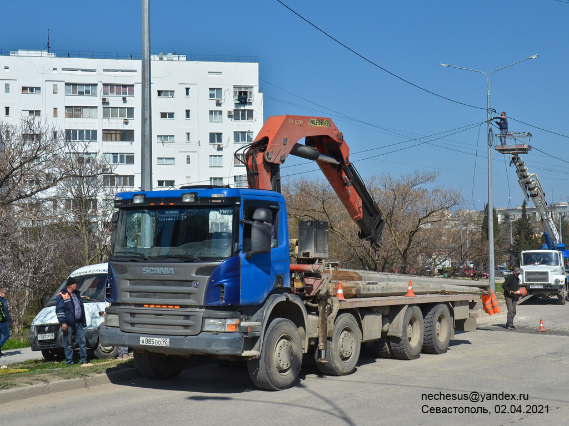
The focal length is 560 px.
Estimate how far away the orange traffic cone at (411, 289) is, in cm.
1185.2
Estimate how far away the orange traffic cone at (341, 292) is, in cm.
923.4
